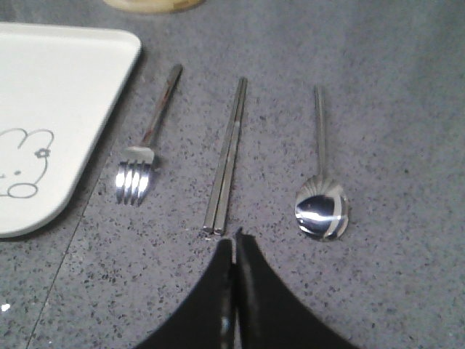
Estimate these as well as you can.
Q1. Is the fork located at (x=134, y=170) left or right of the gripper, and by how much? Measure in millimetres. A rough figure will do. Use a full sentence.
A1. The left/right gap between the gripper fingers and the fork located at (x=134, y=170) measures 76 millimetres to the left.

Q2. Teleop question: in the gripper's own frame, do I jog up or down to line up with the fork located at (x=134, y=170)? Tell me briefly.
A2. It's down.

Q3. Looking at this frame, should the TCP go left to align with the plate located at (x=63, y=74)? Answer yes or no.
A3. Yes

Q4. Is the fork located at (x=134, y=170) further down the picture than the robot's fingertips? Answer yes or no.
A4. No.

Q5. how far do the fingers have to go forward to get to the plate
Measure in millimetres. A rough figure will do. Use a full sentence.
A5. Only counting the approach direction, the plate is forward of the fingertip plane by 264 millimetres.

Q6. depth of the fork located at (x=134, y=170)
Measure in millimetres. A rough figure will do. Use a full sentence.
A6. From the viewpoint of this photo, the fork located at (x=134, y=170) is 271 millimetres away.

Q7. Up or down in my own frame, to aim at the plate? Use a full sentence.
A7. To point straight at the plate, the robot's hand shifts in its camera picture up.

